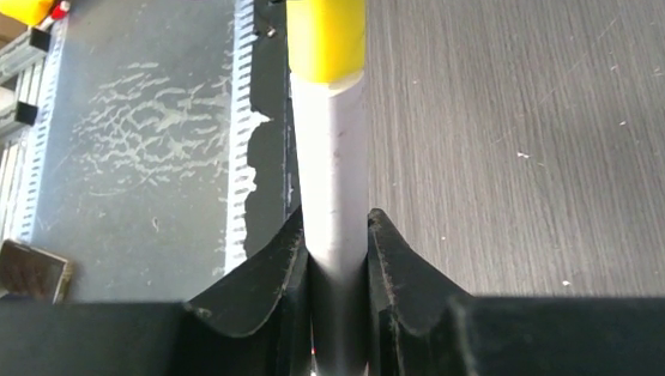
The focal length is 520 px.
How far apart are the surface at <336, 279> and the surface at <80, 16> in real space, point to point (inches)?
Roughly 29.2in in a straight line.
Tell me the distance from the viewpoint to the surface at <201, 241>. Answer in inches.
Depth: 18.1in.
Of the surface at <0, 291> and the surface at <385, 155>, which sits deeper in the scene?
the surface at <0, 291>
